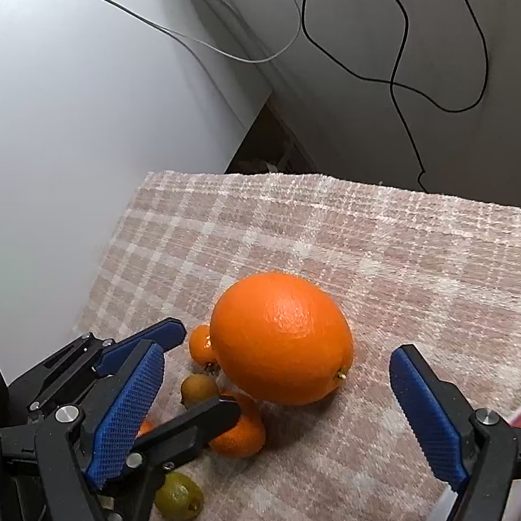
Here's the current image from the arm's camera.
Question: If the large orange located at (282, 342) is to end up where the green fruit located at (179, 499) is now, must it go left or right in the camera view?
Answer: Left.

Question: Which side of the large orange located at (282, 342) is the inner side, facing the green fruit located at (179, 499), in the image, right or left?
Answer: Left.

